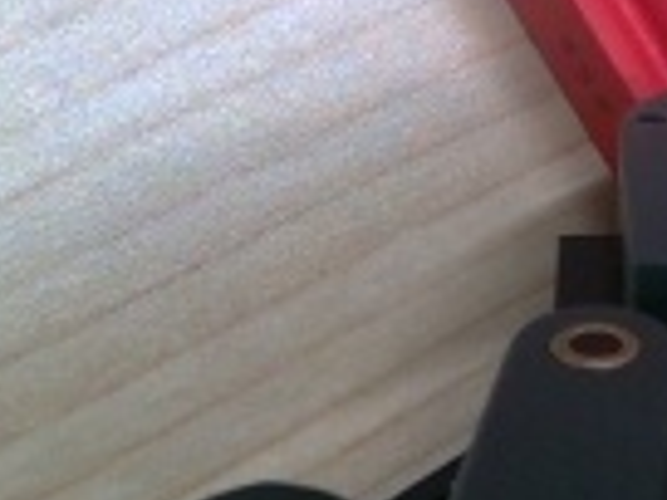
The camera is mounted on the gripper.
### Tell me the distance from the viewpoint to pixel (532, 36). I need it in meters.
Around 0.105 m.

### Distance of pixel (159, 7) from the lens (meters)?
Around 0.104 m.

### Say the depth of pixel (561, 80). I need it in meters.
Around 0.104 m.

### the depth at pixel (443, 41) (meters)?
Around 0.111 m.

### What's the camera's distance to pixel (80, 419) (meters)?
Around 0.098 m.

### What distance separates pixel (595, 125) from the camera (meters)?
Around 0.103 m.

